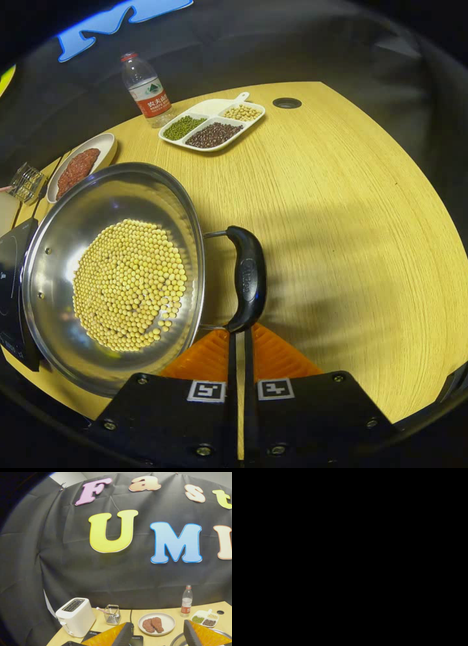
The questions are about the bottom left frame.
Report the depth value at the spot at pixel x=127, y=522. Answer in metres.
0.729 metres
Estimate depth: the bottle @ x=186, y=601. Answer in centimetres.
49.1 centimetres
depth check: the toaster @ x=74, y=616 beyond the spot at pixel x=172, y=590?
No
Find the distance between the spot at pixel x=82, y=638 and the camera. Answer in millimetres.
449 millimetres
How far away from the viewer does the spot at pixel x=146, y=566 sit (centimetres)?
70.0 centimetres
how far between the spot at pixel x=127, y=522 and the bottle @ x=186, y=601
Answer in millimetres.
691 millimetres
